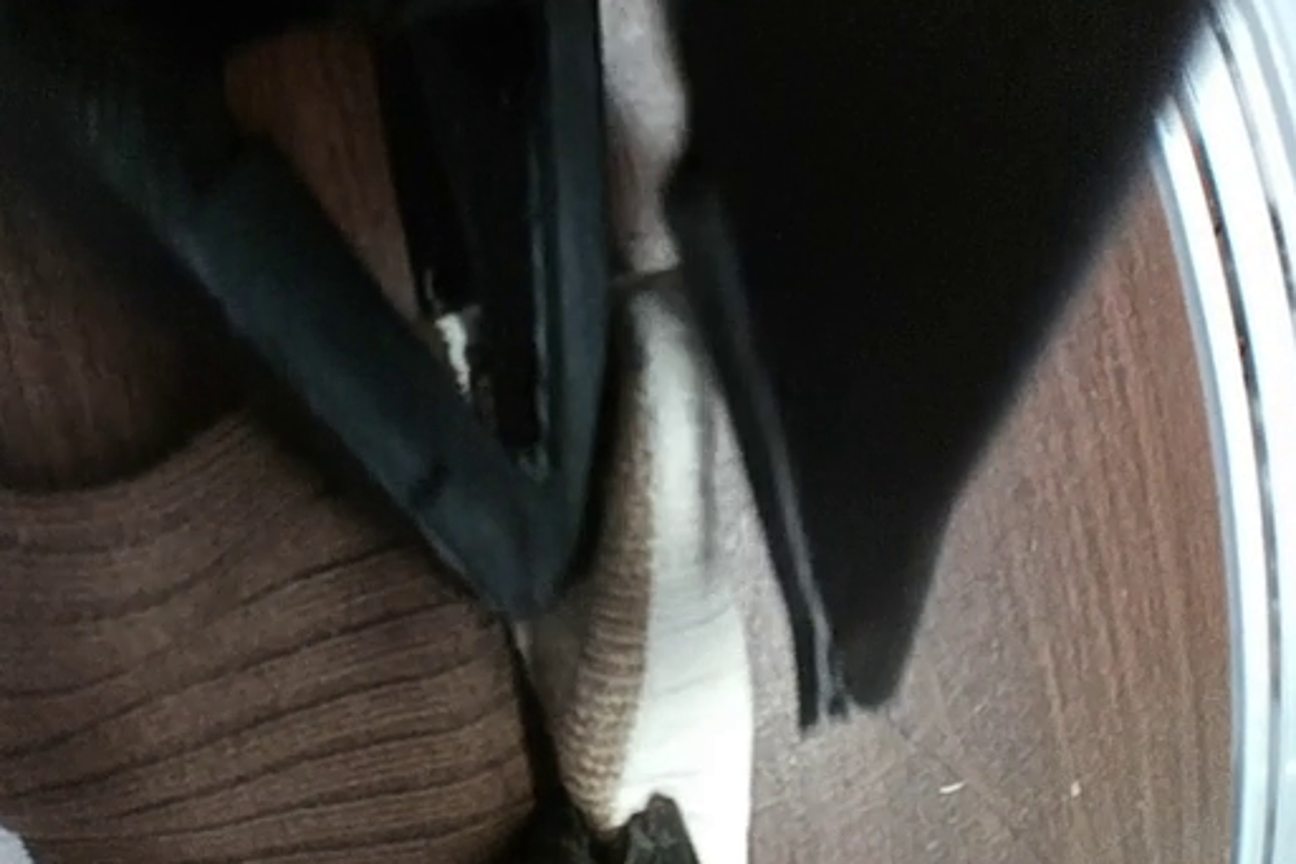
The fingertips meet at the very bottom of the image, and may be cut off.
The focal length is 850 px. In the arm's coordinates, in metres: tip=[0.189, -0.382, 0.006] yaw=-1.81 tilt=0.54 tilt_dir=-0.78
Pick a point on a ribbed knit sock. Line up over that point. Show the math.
Ribbed knit sock: pixel (238, 718)
Where the gripper would land: (603, 822)
Error right in the picture ≈ -0.043 m
Error up in the picture ≈ 0.016 m
Picture right, in the arm's axes = (cos(yaw), sin(yaw)) = (cos(-1.81), sin(-1.81)) = (-0.237, -0.972)
Picture up, in the arm's axes = (-sin(yaw), cos(yaw)) = (0.972, -0.237)
Move = error right * picture right + error up * picture up = -0.043 * (-0.237, -0.972) + 0.016 * (0.972, -0.237) = (0.026, 0.038) m
New position = tip + move = (0.189, -0.382) + (0.026, 0.038) = (0.215, -0.344) m
Length of the move = sqrt(0.026^2 + 0.038^2) = 0.046 m
Lined up before moving (within 0.02 m)? 0.046 >= 0.02, so no
